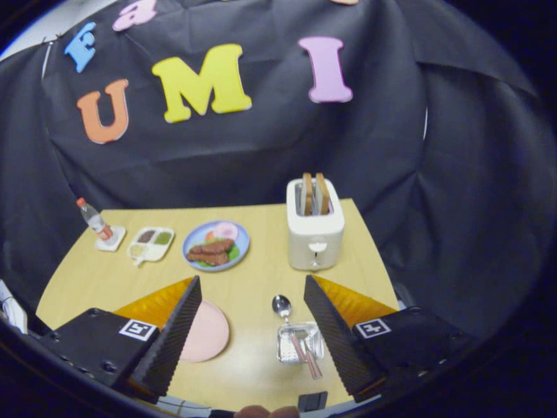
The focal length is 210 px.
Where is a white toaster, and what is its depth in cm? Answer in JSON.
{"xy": [316, 230], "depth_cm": 38.8}
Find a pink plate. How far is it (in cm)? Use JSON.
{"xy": [208, 337], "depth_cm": 32.2}
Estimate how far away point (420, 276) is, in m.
0.654
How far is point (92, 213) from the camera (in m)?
0.528
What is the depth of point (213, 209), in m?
0.769
